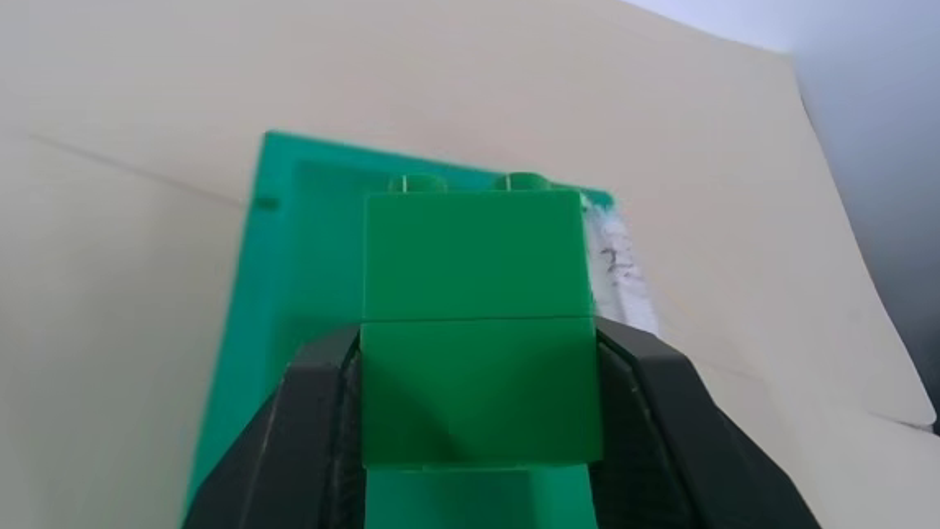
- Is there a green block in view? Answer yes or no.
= Yes
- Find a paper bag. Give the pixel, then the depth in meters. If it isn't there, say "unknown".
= unknown
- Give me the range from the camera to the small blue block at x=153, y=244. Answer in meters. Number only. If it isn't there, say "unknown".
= unknown
